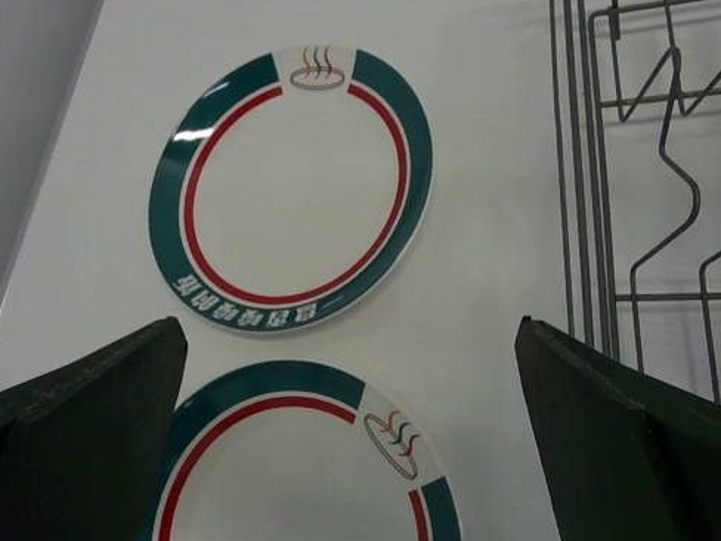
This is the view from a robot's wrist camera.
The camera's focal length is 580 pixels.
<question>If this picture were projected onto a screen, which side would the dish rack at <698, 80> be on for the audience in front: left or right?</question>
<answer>Right</answer>
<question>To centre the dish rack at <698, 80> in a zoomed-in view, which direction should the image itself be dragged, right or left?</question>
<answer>Left</answer>
